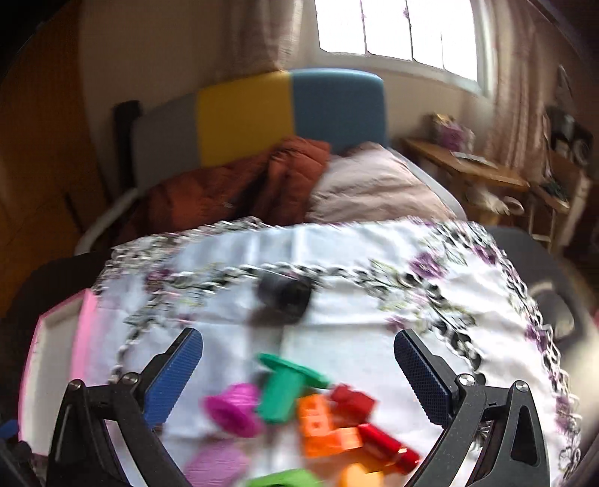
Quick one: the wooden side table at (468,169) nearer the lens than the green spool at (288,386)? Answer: no
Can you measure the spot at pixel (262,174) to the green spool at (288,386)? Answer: Measured point to point, the spot at pixel (262,174) and the green spool at (288,386) are 566 millimeters apart.
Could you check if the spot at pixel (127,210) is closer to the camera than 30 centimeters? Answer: no
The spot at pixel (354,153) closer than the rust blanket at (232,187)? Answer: no
